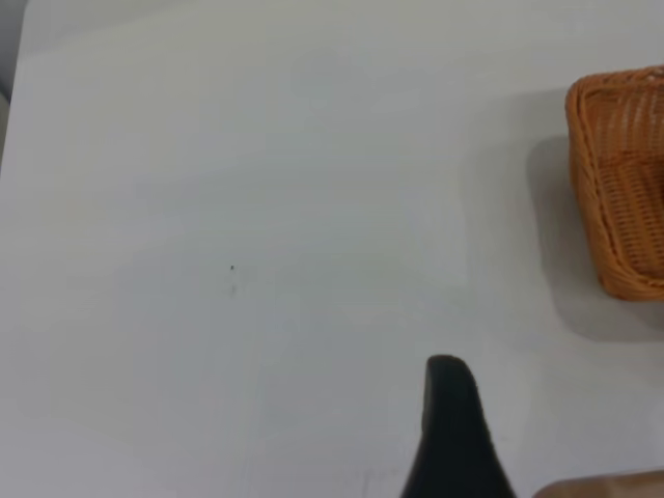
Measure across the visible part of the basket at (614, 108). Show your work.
Actual span ~ 17.7 cm
Opposite edges: (614, 73), (614, 296)
Span in pixels = 296 - 73 = 223 px
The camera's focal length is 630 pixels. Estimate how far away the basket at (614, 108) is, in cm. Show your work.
Depth = focal length * actual span / span in pixels = 630 * 17.7 / 223 = 50.0 cm
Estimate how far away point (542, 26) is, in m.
0.67
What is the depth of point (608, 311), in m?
0.52
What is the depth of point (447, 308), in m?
0.52
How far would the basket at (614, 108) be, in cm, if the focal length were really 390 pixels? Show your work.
Depth = focal length * actual span / span in pixels = 390 * 17.7 / 223 = 31.0 cm
